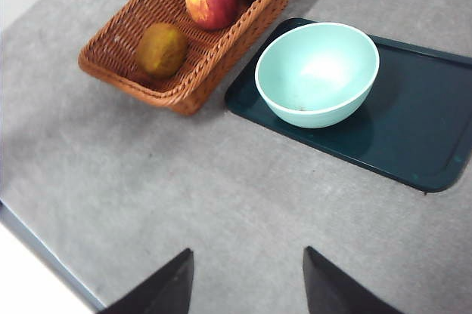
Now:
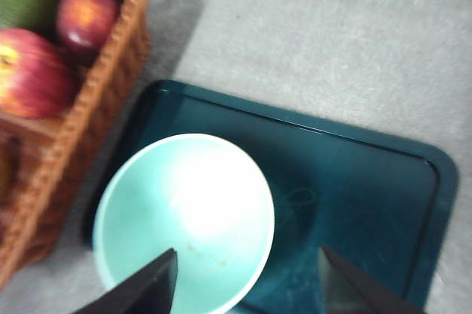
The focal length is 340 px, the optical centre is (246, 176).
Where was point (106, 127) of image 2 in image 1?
[252, 41]
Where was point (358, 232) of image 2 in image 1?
[429, 108]
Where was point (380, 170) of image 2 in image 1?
[448, 75]
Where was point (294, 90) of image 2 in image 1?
[391, 30]
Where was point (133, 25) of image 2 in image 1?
out of view
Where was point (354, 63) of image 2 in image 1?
[436, 18]
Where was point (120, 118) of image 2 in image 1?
[260, 40]
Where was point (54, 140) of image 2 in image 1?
[212, 47]
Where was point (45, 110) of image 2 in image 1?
[219, 19]
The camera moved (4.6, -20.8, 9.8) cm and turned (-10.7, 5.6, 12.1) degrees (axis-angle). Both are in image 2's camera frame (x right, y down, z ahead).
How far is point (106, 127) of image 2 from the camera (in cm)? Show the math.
In image 1: (252, 41)
Lens distortion: small
With the camera's turn undone = (252, 41) rotated by (10.7, -5.6, -12.1) degrees = (179, -35)
Parallax in y = -35 - 127 = -162 px
Pixels from centre = -35 - 176 = -211 px
Depth = (focal length · move down - pixels from centre · move ahead) / parallax = (340 · (-20.8) - (-211) · 9.8) / (-162) = (-7072 - (-2067.8)) / (-162) = -5004.2 / (-162) = 30.9 cm
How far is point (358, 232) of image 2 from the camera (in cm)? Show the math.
In image 1: (429, 108)
Lens distortion: small
With the camera's turn undone = (429, 108) rotated by (10.7, -5.6, -12.1) degrees = (374, 9)
Parallax in y = 9 - 232 = -223 px
Pixels from centre = 9 - 176 = -167 px
Depth = (focal length · move down - pixels from centre · move ahead) / parallax = (340 · (-20.8) - (-167) · 9.8) / (-223) = (-7072 - (-1636.6)) / (-223) = -5435.4 / (-223) = 24.4 cm
